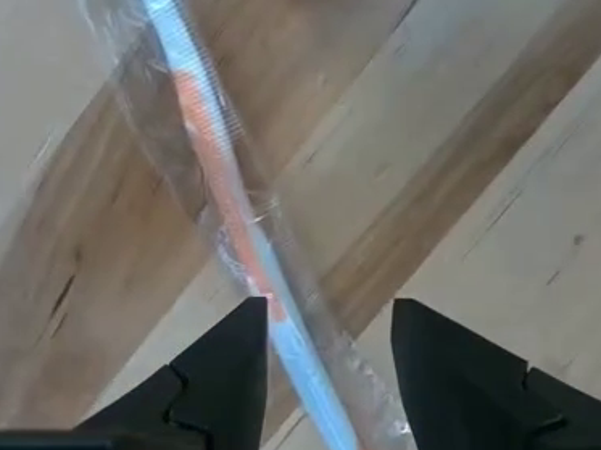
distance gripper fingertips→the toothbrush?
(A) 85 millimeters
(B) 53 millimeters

(B) 53 millimeters

